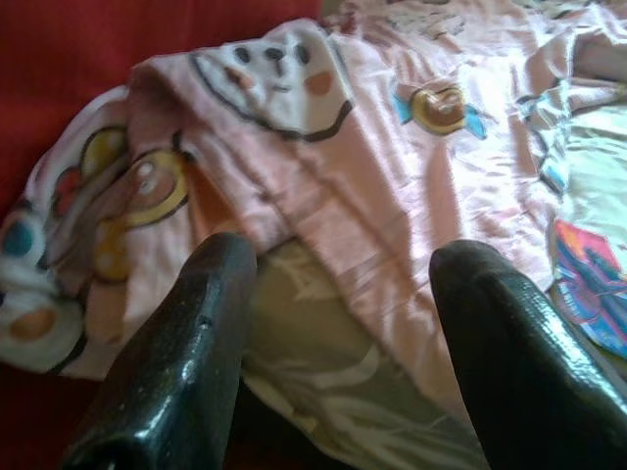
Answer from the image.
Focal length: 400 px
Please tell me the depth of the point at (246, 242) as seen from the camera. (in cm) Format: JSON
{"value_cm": 10.0}
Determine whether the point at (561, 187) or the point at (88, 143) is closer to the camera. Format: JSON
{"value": "point at (88, 143)"}
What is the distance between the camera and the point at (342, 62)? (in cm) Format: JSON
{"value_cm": 40.3}
